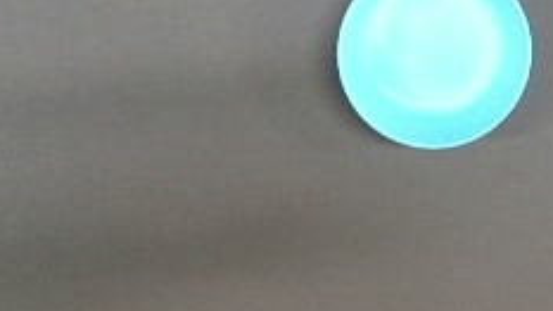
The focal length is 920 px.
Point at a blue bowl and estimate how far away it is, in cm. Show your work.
Location: (433, 48)
Endpoints: (338, 52), (530, 52)
Span in pixels = 530 - 338 = 192 px
True span: about 12.2 cm
Depth = focal length * true span / span in pixels = 920 * 12.2 / 192 = 58.5 cm
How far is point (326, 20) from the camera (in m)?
0.60
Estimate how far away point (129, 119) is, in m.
0.62
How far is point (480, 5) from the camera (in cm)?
59.3
